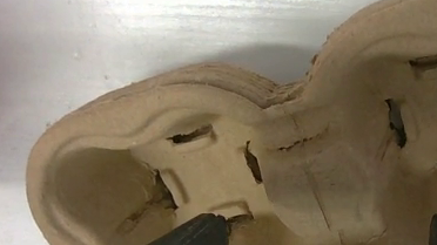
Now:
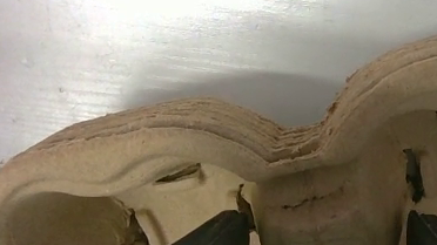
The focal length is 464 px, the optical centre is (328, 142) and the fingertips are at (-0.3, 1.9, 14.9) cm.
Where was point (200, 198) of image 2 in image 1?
[213, 156]
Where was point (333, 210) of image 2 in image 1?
[319, 146]
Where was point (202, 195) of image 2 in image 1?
[215, 152]
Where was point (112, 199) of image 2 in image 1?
[139, 161]
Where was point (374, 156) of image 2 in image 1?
[354, 101]
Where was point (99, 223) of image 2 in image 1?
[129, 181]
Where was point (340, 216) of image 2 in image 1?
[325, 150]
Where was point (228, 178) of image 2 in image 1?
[236, 136]
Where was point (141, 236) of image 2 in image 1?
[167, 194]
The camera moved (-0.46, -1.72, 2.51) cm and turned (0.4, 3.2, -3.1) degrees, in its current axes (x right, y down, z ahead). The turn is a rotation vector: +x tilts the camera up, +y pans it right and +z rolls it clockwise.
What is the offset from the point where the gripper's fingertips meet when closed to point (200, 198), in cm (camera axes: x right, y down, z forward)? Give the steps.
Same point in image 1: (213, 156)
Lens distortion: small
With the camera's turn undone = (213, 156) rotated by (-0.4, -3.2, 3.1) degrees = (184, 152)
Shift in y = 152 - 198 = -46 px
Pixels from centre = 152 - 142 = 10 px
Depth = (focal length * move down - pixels from centre * move ahead) / shift = (464 * (-1.72) - 10 * 2.51) / (-46) = (-798.08 - 25.1) / (-46) = -823.18 / (-46) = 17.9 cm
Right of the camera = (x - centre x) * depth / focal length = (200 - 328) * 17.9 / 464 = -4.9 cm
Down from the camera = (y - centre y) * depth / focal length = (198 - 142) * 17.9 / 464 = 2.2 cm
From the fingertips = (right, down, depth) - fingertips = (-4.9, 2.2, 17.9) - (-0.3, 1.9, 14.9) = (-4.6, 0.3, 3.0) cm
Is that point where the fingertips would close? no
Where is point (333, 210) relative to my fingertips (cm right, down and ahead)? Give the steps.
Same point in image 1: (319, 146)
Lens distortion: small
With the camera's turn undone = (319, 146) rotated by (-0.4, -3.2, 3.1) degrees = (293, 148)
Shift in y = 148 - 210 = -62 px
Pixels from centre = 148 - 142 = 6 px
Depth = (focal length * move down - pixels from centre * move ahead) / shift = (464 * (-1.72) - 6 * 2.51) / (-62) = (-798.08 - 15.06) / (-62) = -813.14 / (-62) = 13.1 cm
Right of the camera = (x - centre x) * depth / focal length = (333 - 328) * 13.1 / 464 = 0.1 cm
Down from the camera = (y - centre y) * depth / focal length = (210 - 142) * 13.1 / 464 = 1.9 cm
From the fingertips = (right, down, depth) - fingertips = (0.1, 1.9, 13.1) - (-0.3, 1.9, 14.9) = (0.4, 0.0, -1.8) cm
Is that point where the fingertips would close? maybe
